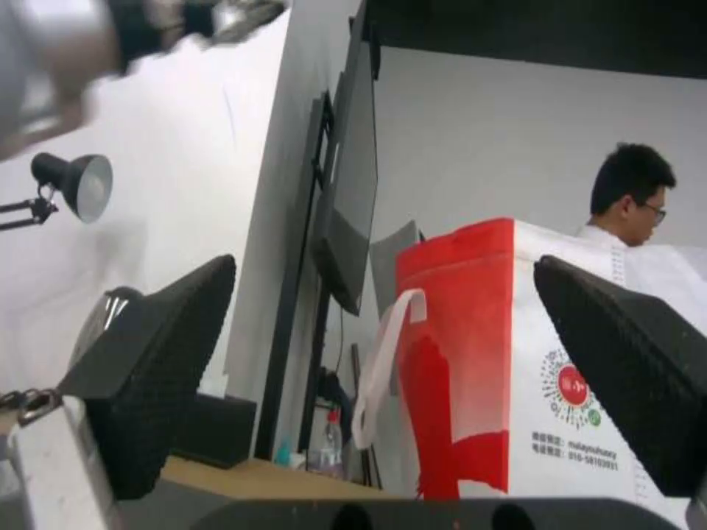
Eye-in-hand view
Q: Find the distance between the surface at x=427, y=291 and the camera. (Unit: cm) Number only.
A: 33.2
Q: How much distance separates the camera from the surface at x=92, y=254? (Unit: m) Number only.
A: 0.988
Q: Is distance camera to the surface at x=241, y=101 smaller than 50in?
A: Yes
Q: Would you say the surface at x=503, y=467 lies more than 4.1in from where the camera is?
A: Yes
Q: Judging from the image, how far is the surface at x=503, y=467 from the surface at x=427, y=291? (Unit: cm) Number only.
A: 12.4
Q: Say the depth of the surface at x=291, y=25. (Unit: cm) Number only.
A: 100.4
